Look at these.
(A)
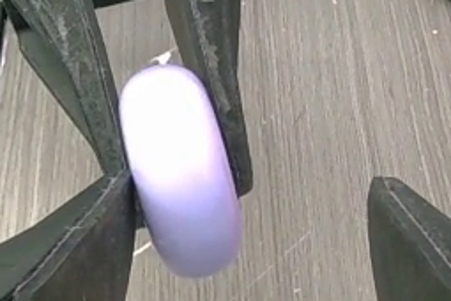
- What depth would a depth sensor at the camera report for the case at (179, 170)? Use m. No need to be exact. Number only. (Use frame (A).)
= 0.14
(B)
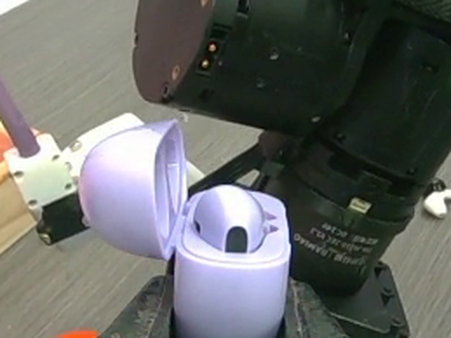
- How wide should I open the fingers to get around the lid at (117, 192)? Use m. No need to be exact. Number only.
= 0.02
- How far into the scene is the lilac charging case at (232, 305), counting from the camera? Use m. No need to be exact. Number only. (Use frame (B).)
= 0.11
